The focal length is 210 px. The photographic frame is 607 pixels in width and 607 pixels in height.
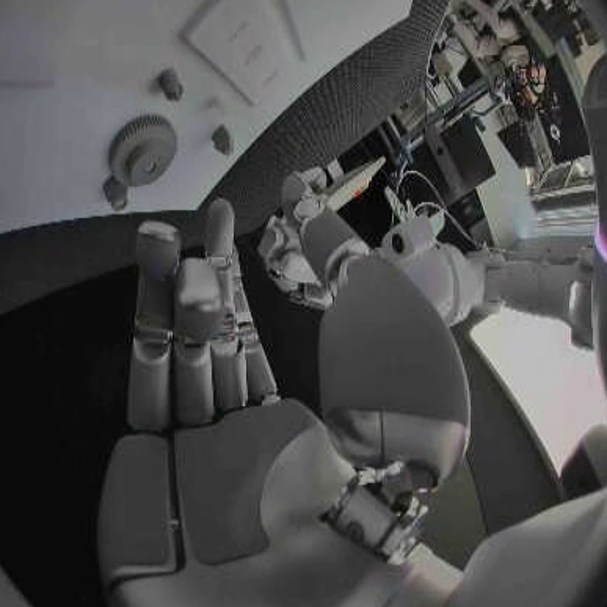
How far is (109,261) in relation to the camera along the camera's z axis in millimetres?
217

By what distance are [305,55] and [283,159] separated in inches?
8.68

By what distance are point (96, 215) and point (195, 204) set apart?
16.0 centimetres

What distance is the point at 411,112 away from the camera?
1520mm

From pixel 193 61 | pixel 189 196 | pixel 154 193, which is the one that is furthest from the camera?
pixel 189 196

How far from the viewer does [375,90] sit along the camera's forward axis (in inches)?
12.34

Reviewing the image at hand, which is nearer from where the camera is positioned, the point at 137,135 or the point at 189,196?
the point at 137,135

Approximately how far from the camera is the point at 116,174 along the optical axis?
0.113 meters

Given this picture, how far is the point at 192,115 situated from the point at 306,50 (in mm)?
122

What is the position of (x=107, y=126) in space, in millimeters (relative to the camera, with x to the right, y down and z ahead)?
(-134, -97, 83)

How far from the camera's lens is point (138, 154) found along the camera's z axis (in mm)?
111

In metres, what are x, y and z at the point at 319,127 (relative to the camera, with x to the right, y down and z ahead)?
(0.035, -0.259, 0.338)

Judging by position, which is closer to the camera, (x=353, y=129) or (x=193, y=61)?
(x=193, y=61)

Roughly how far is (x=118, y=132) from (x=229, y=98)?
10.4 cm

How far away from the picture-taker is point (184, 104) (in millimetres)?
122

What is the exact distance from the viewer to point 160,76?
8.6 centimetres

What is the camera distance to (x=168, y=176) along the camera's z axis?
7.23 inches
